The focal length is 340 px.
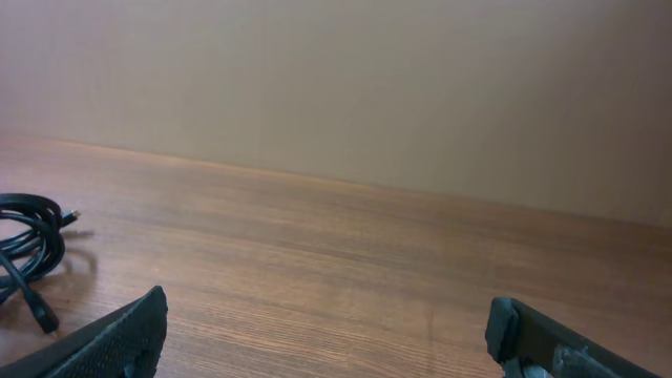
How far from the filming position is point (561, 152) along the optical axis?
56.1 cm

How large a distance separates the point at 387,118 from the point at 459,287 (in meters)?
0.304

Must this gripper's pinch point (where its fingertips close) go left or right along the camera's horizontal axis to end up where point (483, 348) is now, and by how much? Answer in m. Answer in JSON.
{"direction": "right", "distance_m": 0.142}

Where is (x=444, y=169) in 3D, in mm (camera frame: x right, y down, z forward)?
(199, -33, 604)

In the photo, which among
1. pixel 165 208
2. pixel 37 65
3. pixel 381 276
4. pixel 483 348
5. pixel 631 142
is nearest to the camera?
pixel 483 348

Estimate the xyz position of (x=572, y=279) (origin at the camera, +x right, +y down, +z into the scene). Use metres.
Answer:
(0.303, 0.116, 0.426)

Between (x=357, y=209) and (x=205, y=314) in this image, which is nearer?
(x=205, y=314)

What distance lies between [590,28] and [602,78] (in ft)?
0.249

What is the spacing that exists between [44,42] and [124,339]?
2.577 ft

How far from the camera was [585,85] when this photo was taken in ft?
1.692

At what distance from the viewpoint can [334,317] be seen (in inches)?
13.21

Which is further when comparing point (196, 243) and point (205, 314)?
point (196, 243)

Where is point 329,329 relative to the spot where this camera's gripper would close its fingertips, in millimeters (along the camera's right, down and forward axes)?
(-3, 99, 227)

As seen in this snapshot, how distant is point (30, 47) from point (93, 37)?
0.137 meters

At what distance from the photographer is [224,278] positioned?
14.59 inches

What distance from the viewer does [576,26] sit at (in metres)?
0.487

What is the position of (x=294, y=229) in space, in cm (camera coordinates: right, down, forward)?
(-5.3, 5.8, 47.4)

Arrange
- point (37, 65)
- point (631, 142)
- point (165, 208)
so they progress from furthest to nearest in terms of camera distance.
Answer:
point (37, 65) → point (631, 142) → point (165, 208)

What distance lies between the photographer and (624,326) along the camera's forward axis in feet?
1.185

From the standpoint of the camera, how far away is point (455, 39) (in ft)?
1.696

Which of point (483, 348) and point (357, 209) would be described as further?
point (357, 209)

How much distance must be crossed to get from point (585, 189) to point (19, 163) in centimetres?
97.5

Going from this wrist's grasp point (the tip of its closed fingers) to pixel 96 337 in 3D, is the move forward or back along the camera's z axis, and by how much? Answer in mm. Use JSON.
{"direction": "back", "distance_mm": 27}

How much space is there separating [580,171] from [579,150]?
0.038 metres

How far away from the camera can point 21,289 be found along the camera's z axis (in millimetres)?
299

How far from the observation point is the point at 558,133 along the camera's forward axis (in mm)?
550

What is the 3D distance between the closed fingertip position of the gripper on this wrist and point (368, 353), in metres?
0.237
